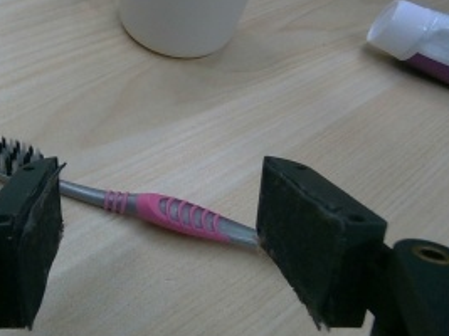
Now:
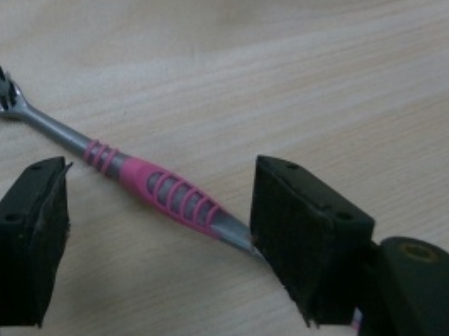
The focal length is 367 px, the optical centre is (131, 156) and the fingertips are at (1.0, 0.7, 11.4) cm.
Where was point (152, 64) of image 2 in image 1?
[136, 137]
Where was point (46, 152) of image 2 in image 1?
[72, 210]
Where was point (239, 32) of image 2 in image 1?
[191, 106]
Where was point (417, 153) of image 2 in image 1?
[349, 157]
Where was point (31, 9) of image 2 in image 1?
[41, 119]
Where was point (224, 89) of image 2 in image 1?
[194, 142]
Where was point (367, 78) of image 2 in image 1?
[290, 117]
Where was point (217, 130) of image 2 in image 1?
[199, 170]
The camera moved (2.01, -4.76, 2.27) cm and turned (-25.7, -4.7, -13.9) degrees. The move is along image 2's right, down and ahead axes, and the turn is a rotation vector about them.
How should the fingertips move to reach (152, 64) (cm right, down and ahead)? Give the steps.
Match in image 1: (136, 137)
Lens distortion: small
With the camera's turn undone = (136, 137) rotated by (25.7, 4.7, 13.9) degrees = (196, -37)
Parallax in y = -37 - 64 = -101 px
Pixels from centre = -37 - 156 = -193 px
Depth = (focal length * move down - pixels from centre * move ahead) / parallax = (367 * (-4.76) - (-193) * 2.27) / (-101) = (-1746.92 - (-438.11)) / (-101) = -1308.81 / (-101) = 13.0 cm
Right of the camera = (x - centre x) * depth / focal length = (152 - 131) * 13.0 / 367 = 0.7 cm
Down from the camera = (y - centre y) * depth / focal length = (64 - 156) * 13.0 / 367 = -3.3 cm
Offset = (right, down, depth) - fingertips = (0.7, -3.3, 13.0) - (1.0, 0.7, 11.4) = (-0.3, -4.0, 1.6) cm
Between the fingers? no
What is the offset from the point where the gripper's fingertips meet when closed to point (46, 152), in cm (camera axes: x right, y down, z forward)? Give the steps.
Match in image 1: (72, 210)
Lens distortion: small
With the camera's turn undone = (72, 210) rotated by (25.7, 4.7, 13.9) degrees = (110, 30)
Parallax in y = 30 - 152 = -122 px
Pixels from centre = 30 - 156 = -126 px
Depth = (focal length * move down - pixels from centre * move ahead) / parallax = (367 * (-4.76) - (-126) * 2.27) / (-122) = (-1746.92 - (-286.02)) / (-122) = -1460.9 / (-122) = 12.0 cm
Right of the camera = (x - centre x) * depth / focal length = (46 - 131) * 12.0 / 367 = -2.8 cm
Down from the camera = (y - centre y) * depth / focal length = (152 - 156) * 12.0 / 367 = -0.1 cm
Offset = (right, down, depth) - fingertips = (-2.8, -0.1, 12.0) - (1.0, 0.7, 11.4) = (-3.8, -0.8, 0.6) cm
Between the fingers? maybe
